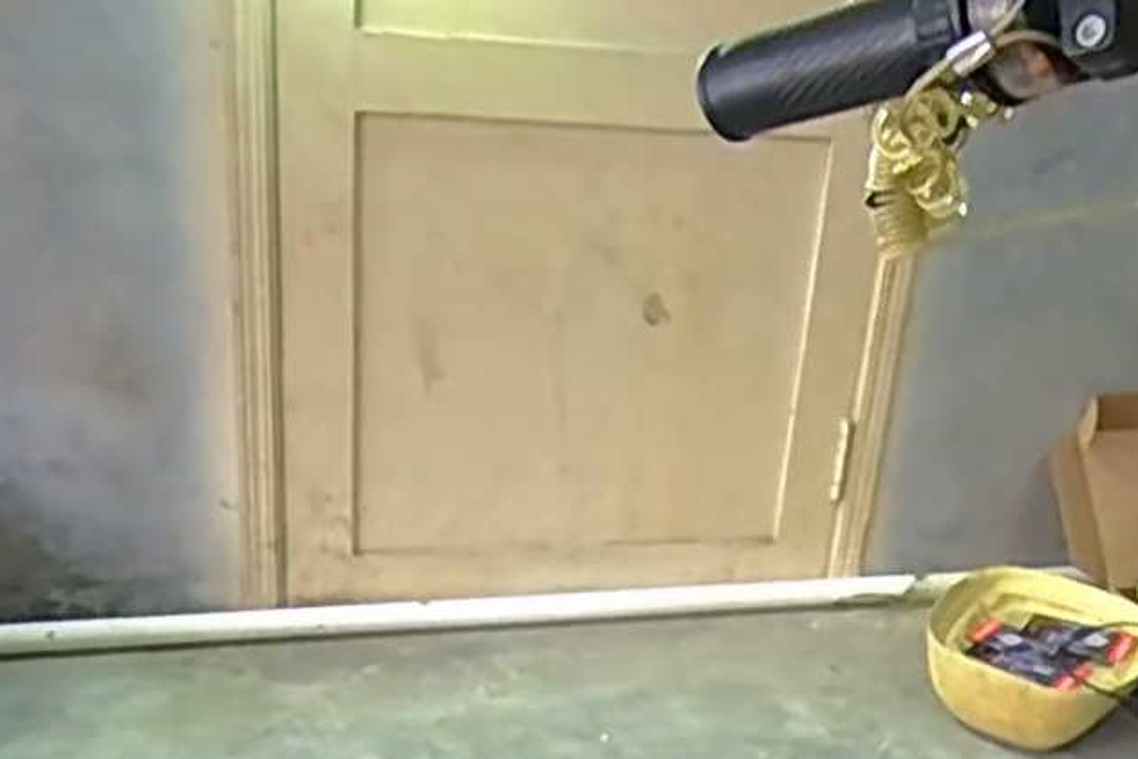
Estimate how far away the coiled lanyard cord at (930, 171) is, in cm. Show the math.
Endpoints: (952, 83), (888, 259)
Physical span ~ 7.3 cm
Span in pixels = sqrt((952 - 888)**2 + (259 - 83)**2) = 187 px
Focal length ~ 1270 px
Depth = focal length * physical span / span in pixels = 1270 * 7.3 / 187 = 49.6 cm
